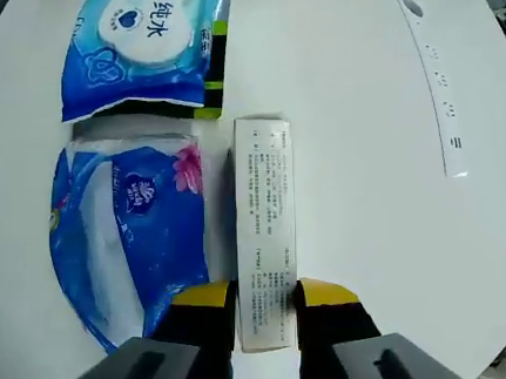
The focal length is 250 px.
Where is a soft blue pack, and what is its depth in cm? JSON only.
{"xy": [133, 236], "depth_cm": 9.8}
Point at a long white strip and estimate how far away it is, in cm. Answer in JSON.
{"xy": [431, 78], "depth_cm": 23.7}
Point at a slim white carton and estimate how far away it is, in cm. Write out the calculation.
Pixel: (264, 248)
Endpoints: (236, 235), (295, 234)
Size in the image = sqrt((295 - 236)**2 + (235 - 234)**2) = 59 px
Physical size ~ 2.7 cm
Depth = focal length * physical size / size in the image = 250 * 2.7 / 59 = 11.4 cm
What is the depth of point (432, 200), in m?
0.212
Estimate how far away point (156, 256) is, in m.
0.102
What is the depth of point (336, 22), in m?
0.213
